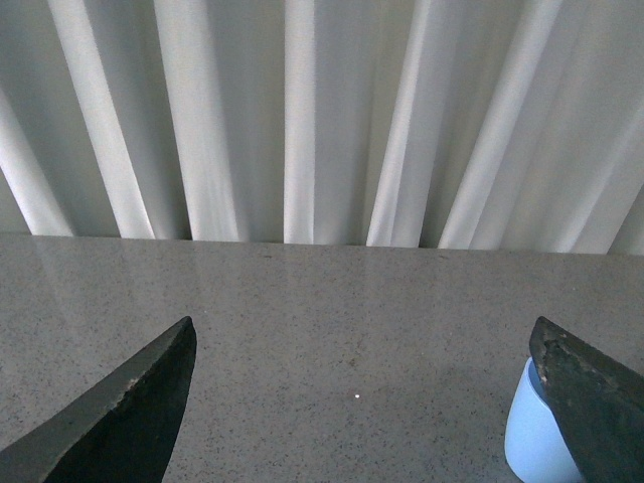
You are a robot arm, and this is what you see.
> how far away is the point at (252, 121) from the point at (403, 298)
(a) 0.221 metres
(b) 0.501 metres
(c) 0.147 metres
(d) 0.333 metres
d
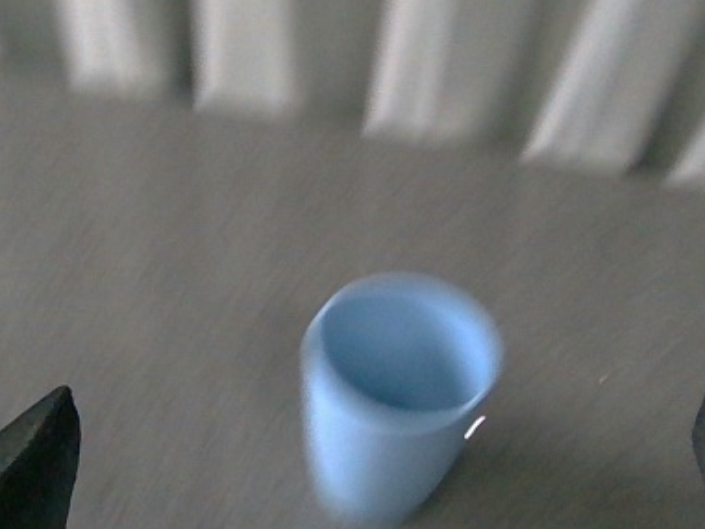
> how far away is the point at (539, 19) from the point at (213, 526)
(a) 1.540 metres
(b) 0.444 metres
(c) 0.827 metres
b
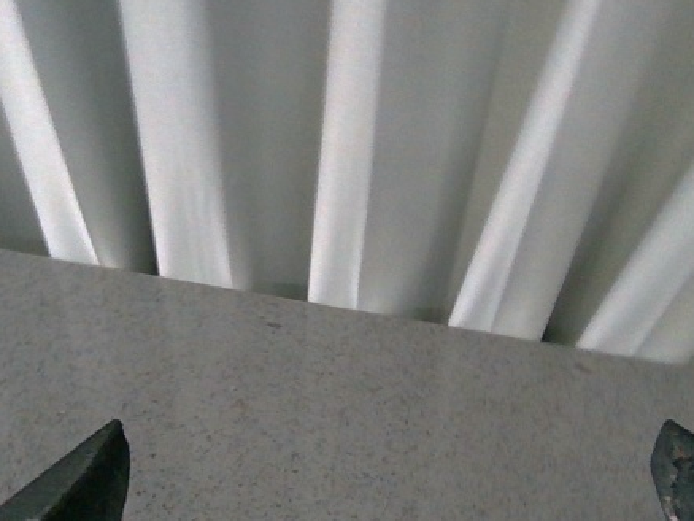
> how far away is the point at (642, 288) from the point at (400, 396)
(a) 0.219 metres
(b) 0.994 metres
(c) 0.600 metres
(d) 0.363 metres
a
